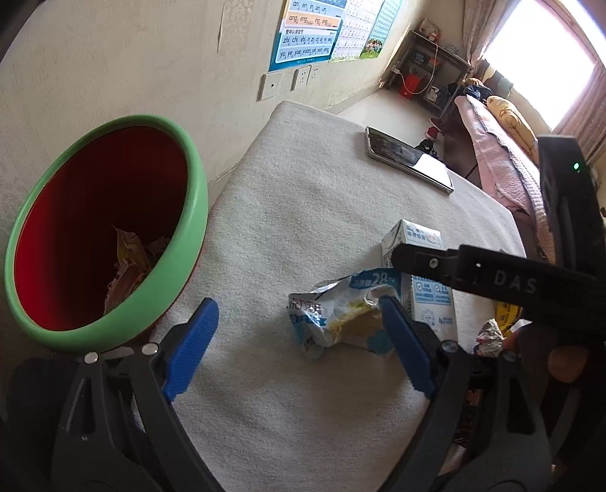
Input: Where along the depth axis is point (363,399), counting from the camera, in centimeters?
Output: about 14.2 centimeters
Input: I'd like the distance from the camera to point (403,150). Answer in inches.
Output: about 12.5 inches
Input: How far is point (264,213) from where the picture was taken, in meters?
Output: about 0.209 meters
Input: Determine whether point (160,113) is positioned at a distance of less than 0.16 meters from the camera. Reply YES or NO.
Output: NO
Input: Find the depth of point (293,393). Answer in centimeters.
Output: about 13.7 centimeters
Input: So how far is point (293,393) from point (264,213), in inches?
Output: about 6.0 inches
